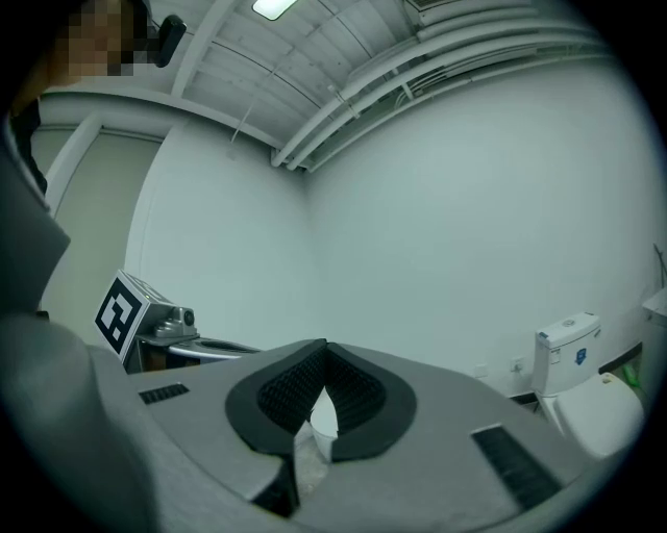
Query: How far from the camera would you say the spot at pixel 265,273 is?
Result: Somewhere near 104.2cm.
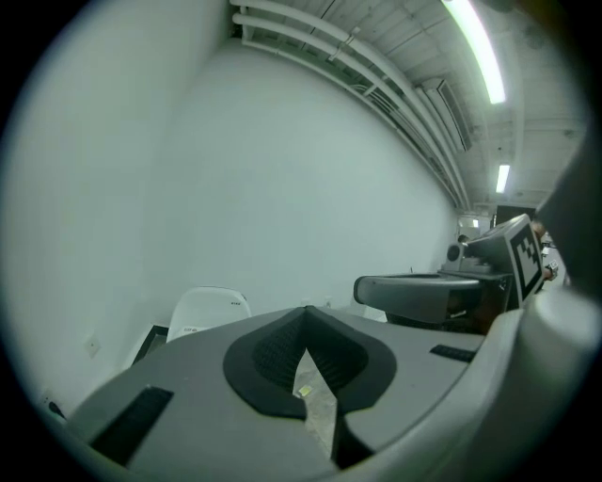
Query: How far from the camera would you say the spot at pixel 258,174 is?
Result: Somewhere near 78.7cm.
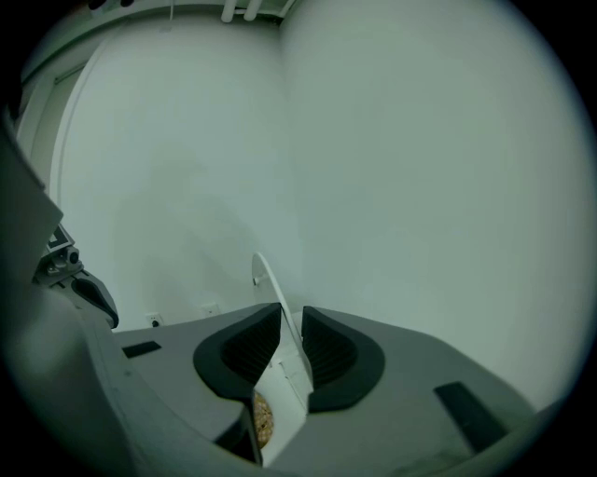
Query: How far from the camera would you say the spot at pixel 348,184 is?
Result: Somewhere near 42.0cm.
